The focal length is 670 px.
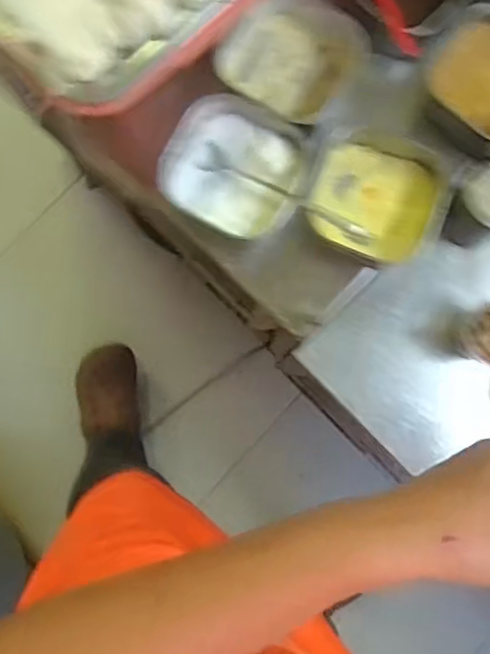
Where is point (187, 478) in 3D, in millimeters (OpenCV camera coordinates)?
(-111, 311, 1383)

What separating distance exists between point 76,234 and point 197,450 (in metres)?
0.496

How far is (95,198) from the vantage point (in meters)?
1.376

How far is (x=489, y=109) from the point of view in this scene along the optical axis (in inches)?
22.31

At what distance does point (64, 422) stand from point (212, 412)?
28.3 cm

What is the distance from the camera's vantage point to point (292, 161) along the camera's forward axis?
560 millimetres

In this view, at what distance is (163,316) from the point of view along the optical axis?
4.395 ft

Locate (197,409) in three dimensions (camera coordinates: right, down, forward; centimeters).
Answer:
(-9.0, 16.7, 135.8)

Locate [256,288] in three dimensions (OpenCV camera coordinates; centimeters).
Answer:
(1.2, -3.3, 57.6)

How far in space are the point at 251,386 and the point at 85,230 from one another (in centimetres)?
45.6

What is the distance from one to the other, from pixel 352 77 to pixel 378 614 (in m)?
1.101

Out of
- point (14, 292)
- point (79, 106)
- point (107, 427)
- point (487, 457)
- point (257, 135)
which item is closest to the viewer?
point (487, 457)

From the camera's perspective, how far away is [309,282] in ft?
1.915

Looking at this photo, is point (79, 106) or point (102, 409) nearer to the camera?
point (79, 106)

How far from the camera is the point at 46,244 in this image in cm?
139.5

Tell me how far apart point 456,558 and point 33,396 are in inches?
47.33

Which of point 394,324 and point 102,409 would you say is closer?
point 394,324

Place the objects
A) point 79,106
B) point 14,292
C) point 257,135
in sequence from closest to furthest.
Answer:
point 79,106 → point 257,135 → point 14,292

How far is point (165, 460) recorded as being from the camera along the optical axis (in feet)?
4.489

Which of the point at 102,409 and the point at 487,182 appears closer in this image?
the point at 487,182

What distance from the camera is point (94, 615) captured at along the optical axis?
0.294 m

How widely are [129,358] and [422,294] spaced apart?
0.774 metres

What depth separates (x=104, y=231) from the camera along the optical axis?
1371mm
